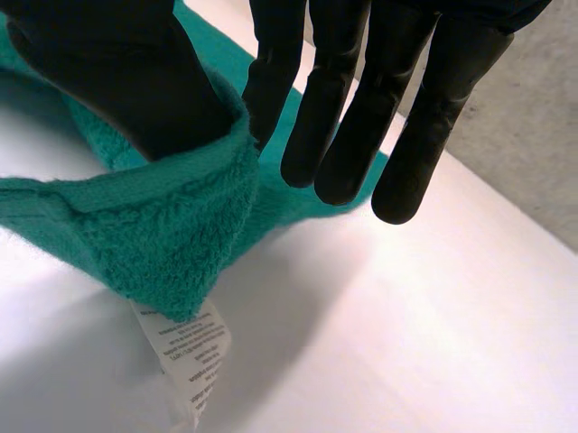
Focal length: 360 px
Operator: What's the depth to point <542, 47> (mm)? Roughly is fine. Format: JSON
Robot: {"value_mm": 523}
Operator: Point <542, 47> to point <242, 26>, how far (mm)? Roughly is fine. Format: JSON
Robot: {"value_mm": 461}
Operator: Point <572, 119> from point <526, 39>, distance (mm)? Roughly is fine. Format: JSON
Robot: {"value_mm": 139}
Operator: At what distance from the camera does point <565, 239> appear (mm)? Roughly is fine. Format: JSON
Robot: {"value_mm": 566}
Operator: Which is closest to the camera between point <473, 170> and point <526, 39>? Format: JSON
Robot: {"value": "point <526, 39>"}
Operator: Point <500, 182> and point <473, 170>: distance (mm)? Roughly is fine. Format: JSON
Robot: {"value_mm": 47}
